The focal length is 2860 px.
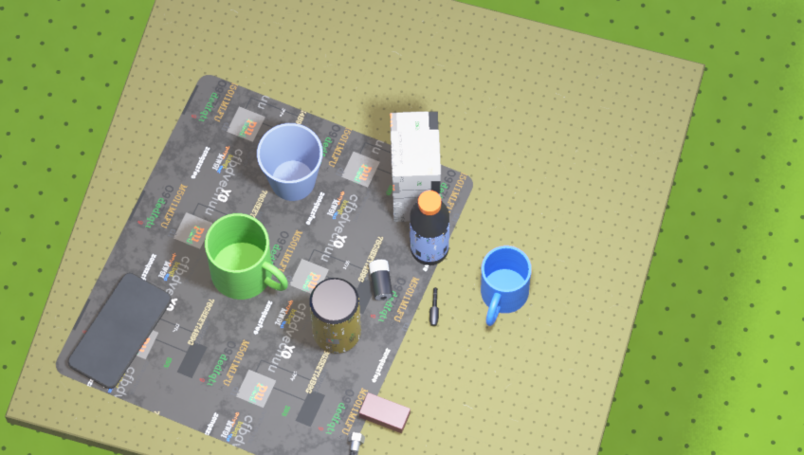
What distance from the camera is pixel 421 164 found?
3821 millimetres

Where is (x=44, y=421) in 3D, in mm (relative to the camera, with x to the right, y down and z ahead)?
(-482, 261, 3857)

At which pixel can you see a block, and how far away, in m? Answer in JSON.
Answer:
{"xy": [384, 412], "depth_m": 3.836}

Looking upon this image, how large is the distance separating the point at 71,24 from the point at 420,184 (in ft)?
4.072

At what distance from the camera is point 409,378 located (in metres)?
3.876

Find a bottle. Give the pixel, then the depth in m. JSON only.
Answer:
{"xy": [429, 229], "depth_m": 3.826}

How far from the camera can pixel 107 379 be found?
3870 millimetres

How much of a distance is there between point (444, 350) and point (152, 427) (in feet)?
1.341

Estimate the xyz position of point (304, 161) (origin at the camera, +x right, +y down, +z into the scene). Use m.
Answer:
(-0.135, -0.092, 3.987)

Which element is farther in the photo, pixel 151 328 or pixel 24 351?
pixel 24 351

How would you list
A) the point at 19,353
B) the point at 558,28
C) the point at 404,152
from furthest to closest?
the point at 19,353 > the point at 558,28 > the point at 404,152

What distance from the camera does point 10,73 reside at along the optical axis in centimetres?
486.2

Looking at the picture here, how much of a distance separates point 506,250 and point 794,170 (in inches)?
41.57

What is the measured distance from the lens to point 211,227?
385.3 centimetres

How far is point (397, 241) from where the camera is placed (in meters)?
3.953

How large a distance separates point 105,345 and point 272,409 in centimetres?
24.5

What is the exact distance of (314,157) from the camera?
12.963ft

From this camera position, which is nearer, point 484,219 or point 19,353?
point 484,219

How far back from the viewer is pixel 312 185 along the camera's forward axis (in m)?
3.951
